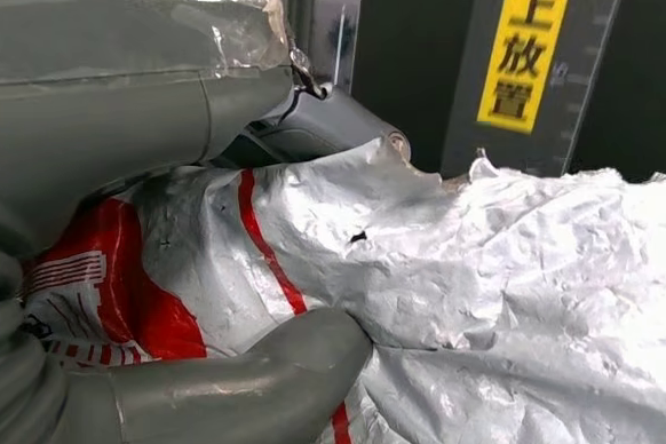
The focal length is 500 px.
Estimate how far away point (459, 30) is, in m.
0.187
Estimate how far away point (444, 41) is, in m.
0.191
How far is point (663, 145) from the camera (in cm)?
17.0
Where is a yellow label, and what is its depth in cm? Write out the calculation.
Pixel: (523, 52)
Opposite edges: (495, 42), (553, 55)
Size in the image = √((553 - 495)² + (55 - 42)²) = 59 px
Real size ≈ 2.1 cm
Depth = focal length × real size / size in the image = 500 × 2.1 / 59 = 17.8 cm
